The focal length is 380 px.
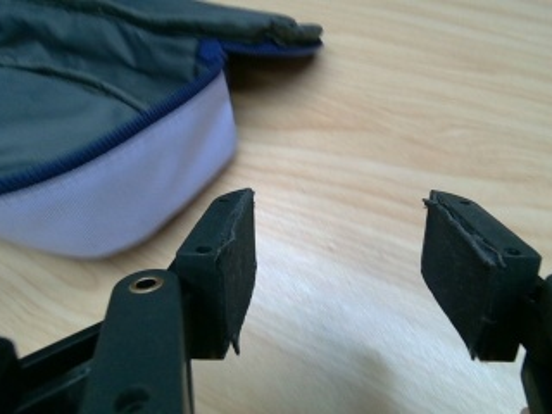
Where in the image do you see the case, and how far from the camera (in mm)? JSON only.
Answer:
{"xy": [57, 111], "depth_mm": 197}

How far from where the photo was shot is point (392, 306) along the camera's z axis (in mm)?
134

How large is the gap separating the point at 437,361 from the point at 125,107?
0.600 feet

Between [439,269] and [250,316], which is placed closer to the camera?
[439,269]

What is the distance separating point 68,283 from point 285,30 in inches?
5.78

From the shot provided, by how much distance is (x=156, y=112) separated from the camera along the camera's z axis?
136mm

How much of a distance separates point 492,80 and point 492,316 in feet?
0.699

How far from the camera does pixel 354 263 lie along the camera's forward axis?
0.481 feet

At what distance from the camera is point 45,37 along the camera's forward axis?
0.225m

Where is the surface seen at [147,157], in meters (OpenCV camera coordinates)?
(-0.044, -0.017, 0.133)

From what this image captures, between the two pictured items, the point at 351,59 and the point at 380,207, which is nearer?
the point at 380,207

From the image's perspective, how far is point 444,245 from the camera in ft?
0.260

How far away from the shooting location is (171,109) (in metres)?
0.141

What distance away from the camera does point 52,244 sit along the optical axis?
12.7 cm

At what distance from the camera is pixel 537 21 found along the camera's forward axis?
0.905 ft

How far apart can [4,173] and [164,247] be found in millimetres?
78

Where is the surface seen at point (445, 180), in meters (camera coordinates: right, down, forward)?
(0.082, -0.013, 0.173)

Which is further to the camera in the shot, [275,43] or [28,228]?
[275,43]
